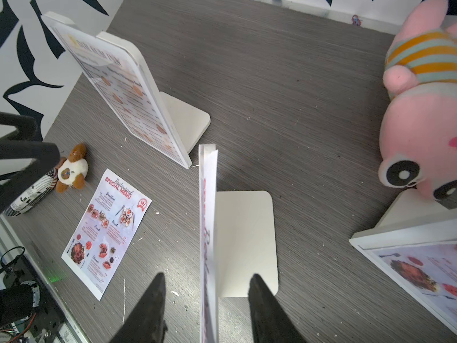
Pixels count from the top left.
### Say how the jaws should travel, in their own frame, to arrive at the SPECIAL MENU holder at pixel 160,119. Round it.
left by 7 centimeters; up by 3 centimeters; forward by 20 centimeters

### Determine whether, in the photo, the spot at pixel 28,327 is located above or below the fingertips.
below

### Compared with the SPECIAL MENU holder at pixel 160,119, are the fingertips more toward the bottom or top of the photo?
bottom

